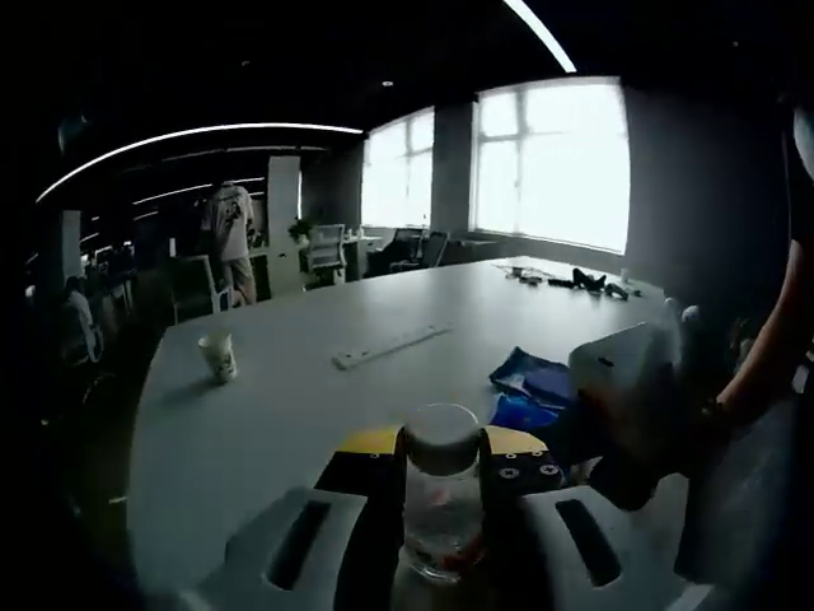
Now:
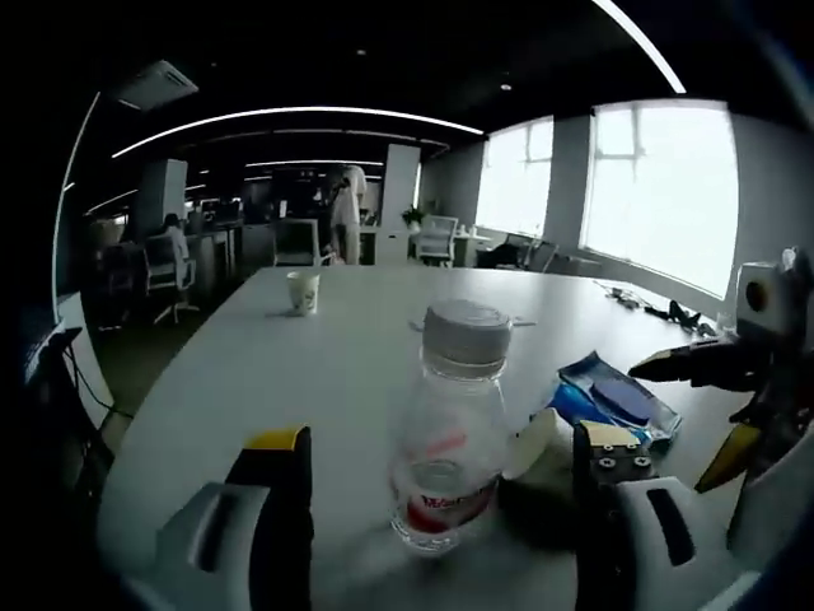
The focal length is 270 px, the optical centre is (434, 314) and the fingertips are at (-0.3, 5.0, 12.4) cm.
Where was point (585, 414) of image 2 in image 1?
[531, 415]
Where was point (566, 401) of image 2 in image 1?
[509, 409]
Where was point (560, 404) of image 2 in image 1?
[504, 413]
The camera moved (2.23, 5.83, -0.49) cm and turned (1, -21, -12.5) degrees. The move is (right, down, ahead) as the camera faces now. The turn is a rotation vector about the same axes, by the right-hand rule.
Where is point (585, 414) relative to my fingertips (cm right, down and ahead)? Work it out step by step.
Match in image 1: (531, 415)
Lens distortion: noticeable, but triangulation still works here
With the camera's turn undone = (531, 415) rotated by (-1, 21, 12.5) degrees = (633, 479)
Shift in y = 479 − 414 = 65 px
Pixels from centre = 479 − 314 = 165 px
Depth = (focal length × move down − pixels from centre × move ahead) / shift = (270 × 5.83 − 165 × (-0.49)) / 65 = (1574.1 − (-80.85)) / 65 = 1654.95 / 65 = 25.5 cm
Right of the camera ≈ 17.2 cm
Down from the camera ≈ 11.2 cm
Offset = (right, down, depth) − fingertips = (17.2, 11.2, 25.5) − (-0.3, 5.0, 12.4) = (17.5, 6.2, 13.1) cm
Would closing now pinch that exact spot? no
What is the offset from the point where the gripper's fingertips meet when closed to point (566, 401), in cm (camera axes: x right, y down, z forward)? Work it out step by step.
Match in image 1: (509, 409)
Lens distortion: noticeable, but triangulation still works here
With the camera's turn undone = (509, 409) rotated by (-1, 21, 12.5) degrees = (604, 461)
Shift in y = 461 − 401 = 60 px
Pixels from centre = 461 − 314 = 147 px
Depth = (focal length × move down − pixels from centre × move ahead) / shift = (270 × 5.83 − 147 × (-0.49)) / 60 = (1574.1 − (-72.03)) / 60 = 1646.13 / 60 = 27.4 cm
Right of the camera ≈ 15.4 cm
Down from the camera ≈ 10.0 cm
Offset = (right, down, depth) − fingertips = (15.4, 10.0, 27.4) − (-0.3, 5.0, 12.4) = (15.7, 5.0, 15.0) cm
Would closing now pinch that exact spot? no
